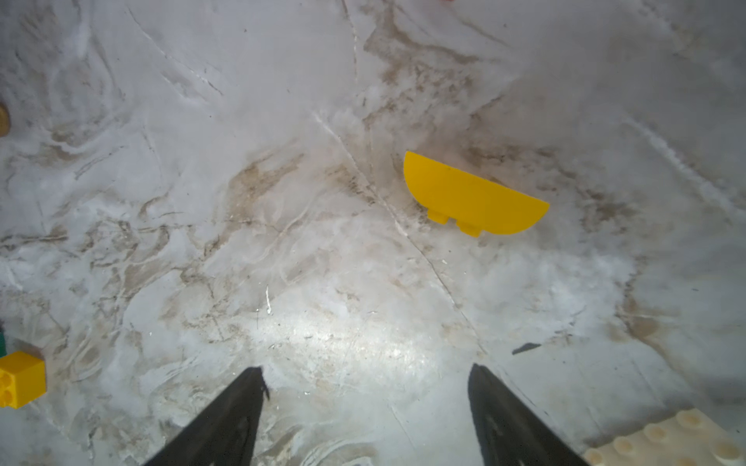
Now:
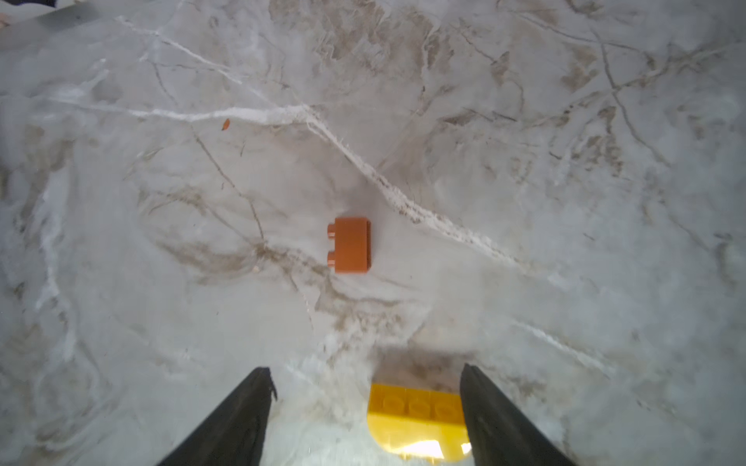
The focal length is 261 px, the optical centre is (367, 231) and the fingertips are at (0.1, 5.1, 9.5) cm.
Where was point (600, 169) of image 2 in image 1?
out of view
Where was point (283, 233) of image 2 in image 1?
out of view
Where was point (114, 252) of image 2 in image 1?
out of view
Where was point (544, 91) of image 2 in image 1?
out of view
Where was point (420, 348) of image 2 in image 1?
[484, 127]
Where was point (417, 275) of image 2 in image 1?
[514, 25]
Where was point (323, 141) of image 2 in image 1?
out of view
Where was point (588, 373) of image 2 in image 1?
[704, 211]
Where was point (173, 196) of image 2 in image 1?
out of view
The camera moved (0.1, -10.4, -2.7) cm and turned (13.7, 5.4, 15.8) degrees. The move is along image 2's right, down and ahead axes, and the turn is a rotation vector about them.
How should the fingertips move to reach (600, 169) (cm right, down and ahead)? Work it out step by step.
Same point in image 1: out of view, so can't triangulate
Estimated depth ≈ 17.3 cm
Right of the camera ≈ 15.5 cm
Down from the camera ≈ -3.8 cm
From the fingertips = (right, down, depth) - fingertips = (15.5, -3.8, 17.3) - (0.1, 5.1, 9.5) = (15.4, -8.9, 7.8) cm
If I closed now, would that point be between the fingertips? no
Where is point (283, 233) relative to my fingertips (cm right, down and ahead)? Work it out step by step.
Same point in image 1: out of view, so can't triangulate
Estimated depth ≈ 19.2 cm
Right of the camera = (x - centre x) × depth / focal length = (283 - 367) × 19.2 / 261 = -6.2 cm
Down from the camera = (y - centre y) × depth / focal length = (233 - 231) × 19.2 / 261 = 0.1 cm
From the fingertips = (right, down, depth) - fingertips = (-6.2, 0.1, 19.2) - (0.1, 5.1, 9.5) = (-6.3, -5.0, 9.7) cm
If I closed now, would that point be between the fingertips? no
